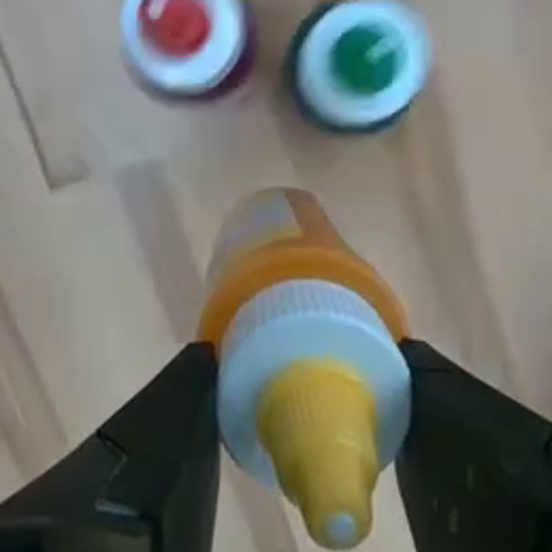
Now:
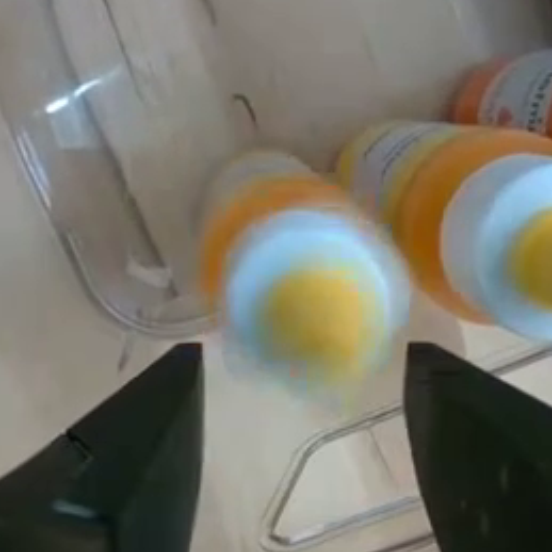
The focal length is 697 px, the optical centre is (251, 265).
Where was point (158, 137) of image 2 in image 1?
out of view
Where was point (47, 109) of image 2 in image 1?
out of view
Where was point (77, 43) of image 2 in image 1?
out of view
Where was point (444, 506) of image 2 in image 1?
on the gripper
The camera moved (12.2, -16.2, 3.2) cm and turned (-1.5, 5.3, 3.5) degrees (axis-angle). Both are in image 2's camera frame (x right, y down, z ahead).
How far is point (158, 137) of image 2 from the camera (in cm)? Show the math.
Match in image 1: out of view, so can't triangulate
Depth by eye ≈ 19.3 cm
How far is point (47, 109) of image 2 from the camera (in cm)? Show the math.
Match in image 1: out of view, so can't triangulate
Depth by eye ≈ 19.0 cm
